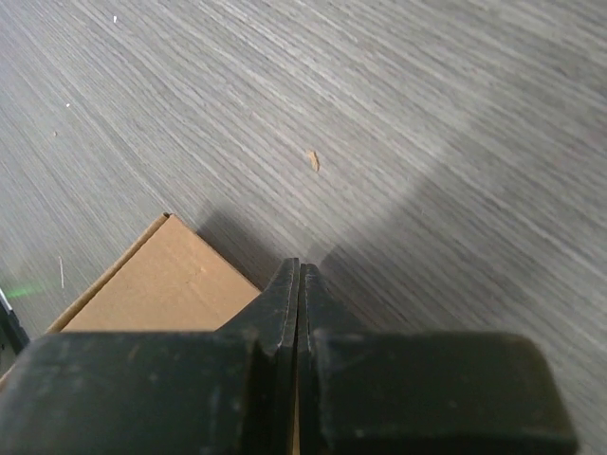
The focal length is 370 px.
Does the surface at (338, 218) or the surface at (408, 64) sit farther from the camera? It would be the surface at (338, 218).
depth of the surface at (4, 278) The surface at (4, 278) sits about 13.5 in away.
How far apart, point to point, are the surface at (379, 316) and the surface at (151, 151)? I get 6.0 in.
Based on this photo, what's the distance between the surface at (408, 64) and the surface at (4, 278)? The distance is about 15.5 in.
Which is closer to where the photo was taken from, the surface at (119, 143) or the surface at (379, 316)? The surface at (379, 316), I think.
